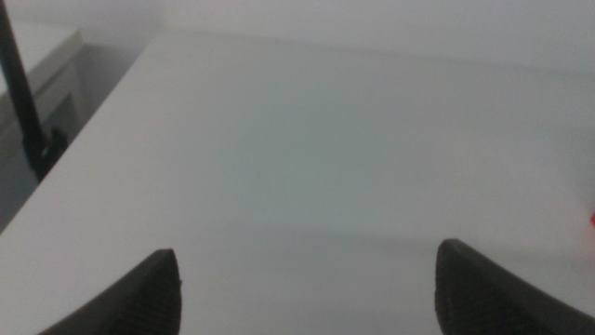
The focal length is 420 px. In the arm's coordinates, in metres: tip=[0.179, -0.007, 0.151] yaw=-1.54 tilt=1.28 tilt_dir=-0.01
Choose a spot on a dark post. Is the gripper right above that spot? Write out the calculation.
Dark post: pixel (23, 102)
Where the gripper would land: below the picture
Error right in the picture ≈ -0.247 m
Error up in the picture ≈ 0.282 m
Picture right, in the arm's axes = (cos(yaw), sin(yaw)) = (cos(-1.54), sin(-1.54)) = (0.031, -1.000)
Picture up, in the arm's axes = (-sin(yaw), cos(yaw)) = (1.000, 0.031)
Move = error right · picture right + error up · picture up = -0.247 · (0.031, -1.000) + 0.282 · (1.000, 0.031) = (0.274, 0.256) m
Target = tip + move = (0.179, -0.007) + (0.274, 0.256) = (0.453, 0.249) m
Distance to move = √(0.274² + 0.256²) = 0.375 m
Lined up (within 0.02 m)? 0.375 ≥ 0.02, so no
